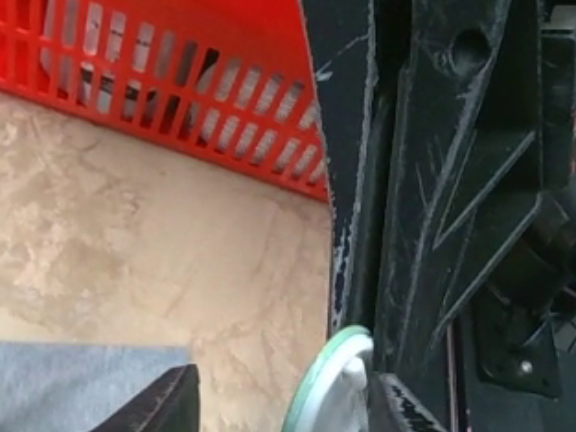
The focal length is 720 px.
Query: Length of the straight line joining the spot at pixel (x=10, y=105) and the spot at pixel (x=269, y=43) in cm? No need to be exact. Just the number.
Result: 20
Query: Could you estimate how far the spot at pixel (x=269, y=43) is from the camera in cm? No need to be exact. Just the number.
Result: 47
Query: What's the depth of the spot at pixel (x=321, y=324) in this frame in cm? No need to be exact. Just the number.
Result: 50
